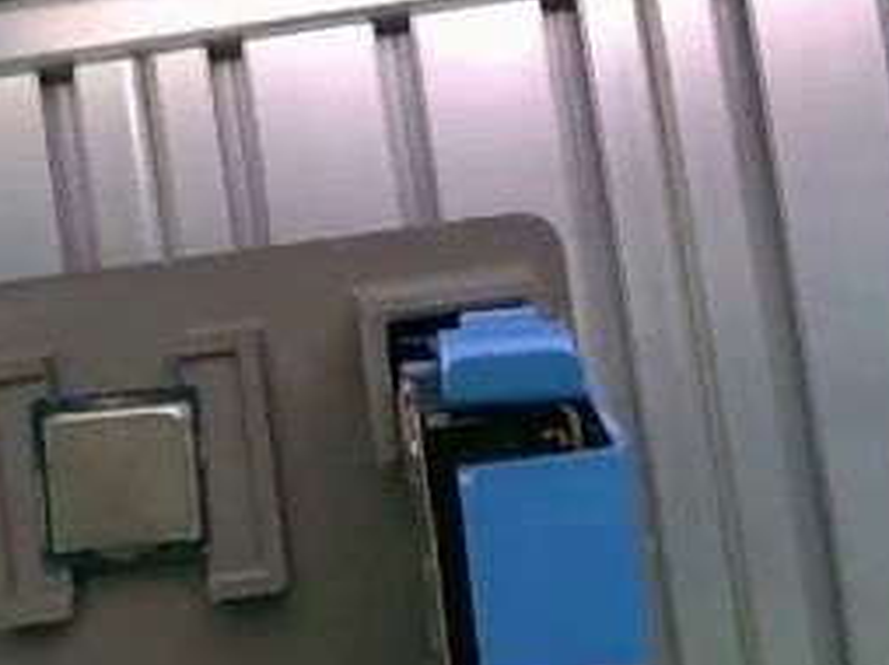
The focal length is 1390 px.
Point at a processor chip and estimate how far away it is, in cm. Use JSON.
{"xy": [124, 477], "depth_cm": 29.9}
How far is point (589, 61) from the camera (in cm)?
32.6
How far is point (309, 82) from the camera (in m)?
0.324
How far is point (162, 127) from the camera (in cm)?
32.3
